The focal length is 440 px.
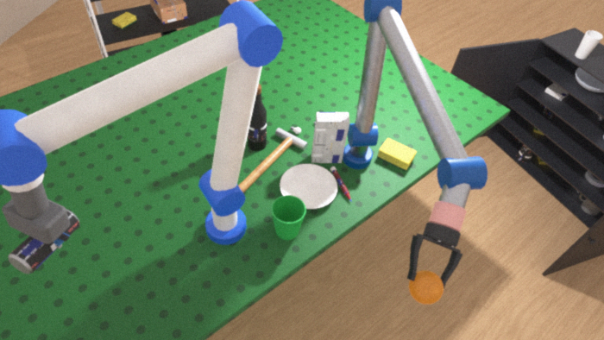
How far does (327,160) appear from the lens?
4.418 feet

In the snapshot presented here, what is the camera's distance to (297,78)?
162.3 centimetres

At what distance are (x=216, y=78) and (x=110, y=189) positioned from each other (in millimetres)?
576

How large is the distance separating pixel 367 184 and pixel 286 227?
33.1 cm

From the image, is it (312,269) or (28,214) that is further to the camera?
(312,269)

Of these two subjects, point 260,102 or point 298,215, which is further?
point 260,102

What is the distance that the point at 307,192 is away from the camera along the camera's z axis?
1273 mm

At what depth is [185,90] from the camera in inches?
60.60

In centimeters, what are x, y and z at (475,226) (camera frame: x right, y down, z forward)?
(89.3, 29.3, 227.6)

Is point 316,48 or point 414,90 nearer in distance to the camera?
point 414,90

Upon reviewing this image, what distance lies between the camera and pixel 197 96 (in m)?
1.522

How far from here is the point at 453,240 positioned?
2.825 feet

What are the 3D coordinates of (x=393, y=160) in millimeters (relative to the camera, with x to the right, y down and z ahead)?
(280, -30, 1353)

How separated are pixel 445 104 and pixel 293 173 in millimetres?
649

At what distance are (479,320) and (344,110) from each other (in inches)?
45.74

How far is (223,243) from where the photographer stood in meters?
1.136

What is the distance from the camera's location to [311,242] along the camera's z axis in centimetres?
116.8
